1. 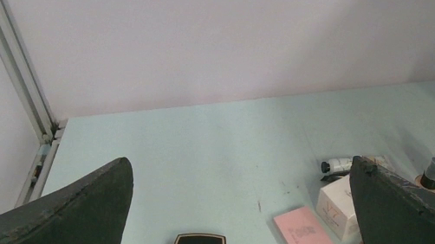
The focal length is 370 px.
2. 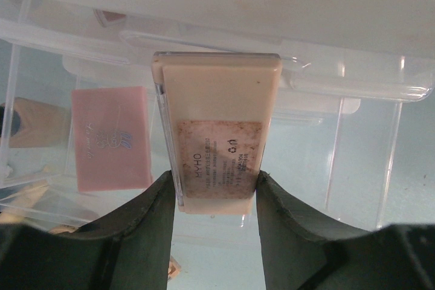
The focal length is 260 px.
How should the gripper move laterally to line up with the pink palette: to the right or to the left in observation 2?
Left

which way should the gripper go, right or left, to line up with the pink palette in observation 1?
Right

